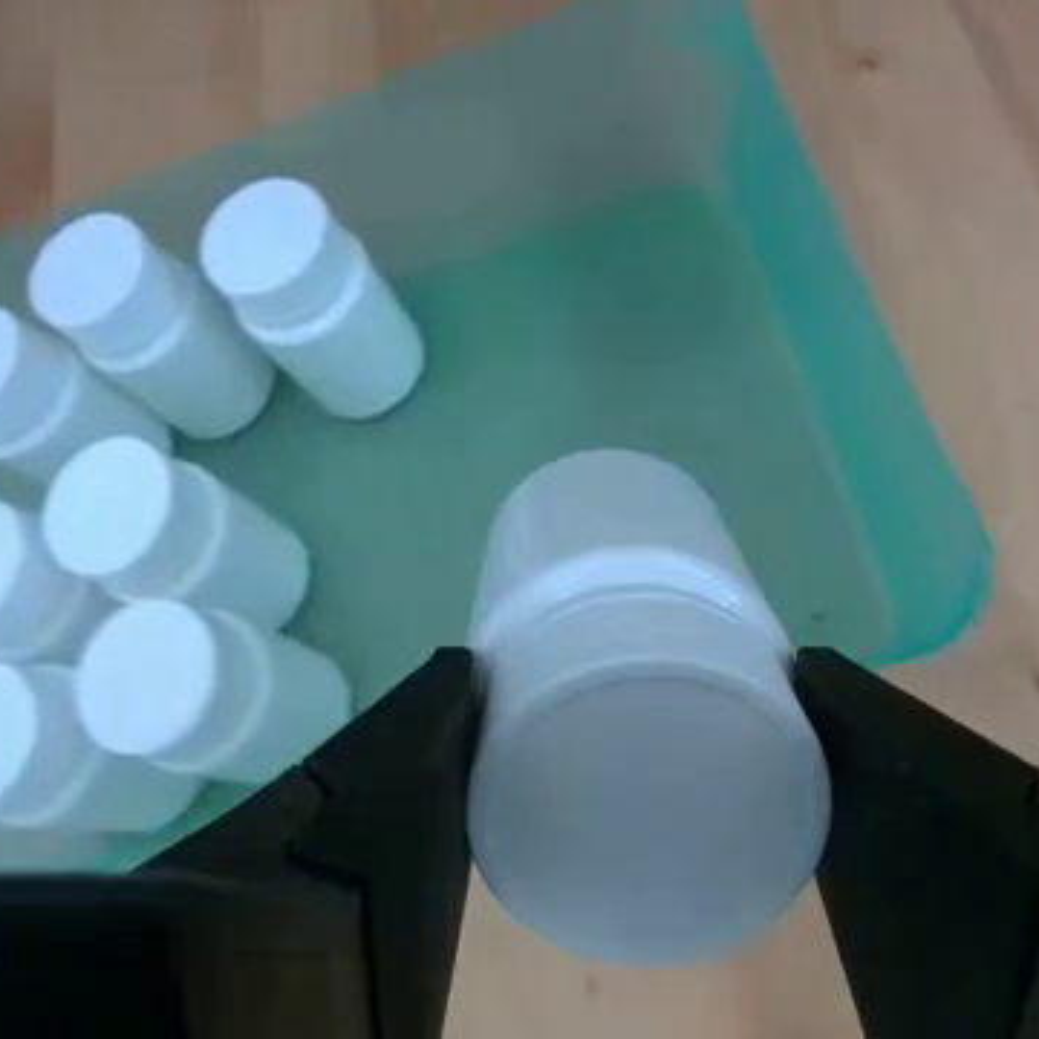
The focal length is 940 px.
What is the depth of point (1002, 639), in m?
0.23
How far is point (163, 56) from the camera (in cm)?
38.5
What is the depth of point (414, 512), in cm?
28.4
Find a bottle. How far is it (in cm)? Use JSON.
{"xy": [290, 269], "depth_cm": 23.6}
